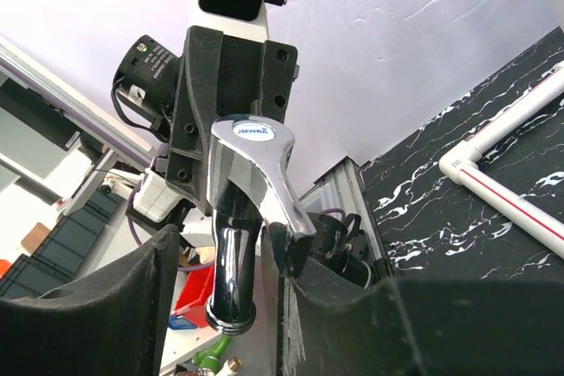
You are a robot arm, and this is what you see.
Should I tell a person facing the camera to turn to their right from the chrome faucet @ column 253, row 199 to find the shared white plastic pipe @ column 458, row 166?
no

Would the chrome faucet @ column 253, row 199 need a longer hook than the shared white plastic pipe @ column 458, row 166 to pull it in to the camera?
no

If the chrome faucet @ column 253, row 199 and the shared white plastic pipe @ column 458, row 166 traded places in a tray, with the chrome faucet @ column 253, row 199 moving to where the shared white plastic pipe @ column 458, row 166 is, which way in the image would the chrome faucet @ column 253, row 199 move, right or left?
right

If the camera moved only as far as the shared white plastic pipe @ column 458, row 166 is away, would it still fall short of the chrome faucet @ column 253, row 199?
no

